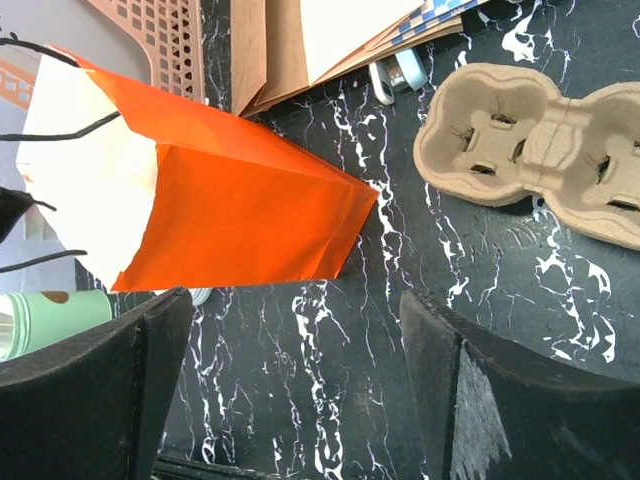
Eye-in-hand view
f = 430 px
Distance, the bag at [231, 205] to the cardboard cup carrier at [581, 150] (centimeters)?
25.6 cm
hey which is further back, pixel [157, 349] or the bag at [231, 205]
the bag at [231, 205]
i need the depth for the cardboard cup carrier at [581, 150]
(in centimeters)
30.9 cm
